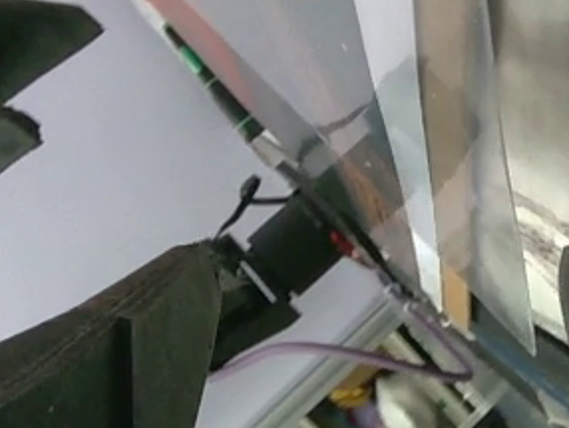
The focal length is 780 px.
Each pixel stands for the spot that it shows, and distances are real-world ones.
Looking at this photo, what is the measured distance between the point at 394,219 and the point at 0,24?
0.548 feet

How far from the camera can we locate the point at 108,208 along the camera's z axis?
884mm

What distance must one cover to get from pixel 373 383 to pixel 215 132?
1.917 meters

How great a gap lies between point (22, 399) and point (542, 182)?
9.4 cm

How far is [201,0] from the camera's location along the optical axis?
324 millimetres

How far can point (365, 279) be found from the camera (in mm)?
950

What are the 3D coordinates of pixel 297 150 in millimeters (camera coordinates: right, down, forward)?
(8, -36, 442)

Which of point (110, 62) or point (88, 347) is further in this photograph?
point (110, 62)

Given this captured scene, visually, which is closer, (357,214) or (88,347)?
(88,347)

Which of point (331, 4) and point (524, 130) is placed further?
point (331, 4)

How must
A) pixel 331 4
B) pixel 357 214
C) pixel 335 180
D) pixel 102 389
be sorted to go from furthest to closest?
pixel 357 214 → pixel 335 180 → pixel 331 4 → pixel 102 389

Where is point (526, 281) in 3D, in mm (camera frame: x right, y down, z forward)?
(65, 18, 205)

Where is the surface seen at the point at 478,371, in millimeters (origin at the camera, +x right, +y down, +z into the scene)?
(145, 118, 578)

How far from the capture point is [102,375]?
0.317ft

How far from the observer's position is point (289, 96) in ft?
1.035

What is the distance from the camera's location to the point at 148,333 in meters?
0.110

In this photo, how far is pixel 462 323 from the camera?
388 mm

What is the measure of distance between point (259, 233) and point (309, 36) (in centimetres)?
43.2

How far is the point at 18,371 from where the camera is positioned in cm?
9.1

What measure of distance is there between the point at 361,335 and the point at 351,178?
0.649 metres

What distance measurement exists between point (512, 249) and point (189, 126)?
0.718m

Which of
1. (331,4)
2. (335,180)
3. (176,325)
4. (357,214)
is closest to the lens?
(176,325)

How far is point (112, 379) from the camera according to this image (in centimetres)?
9.9
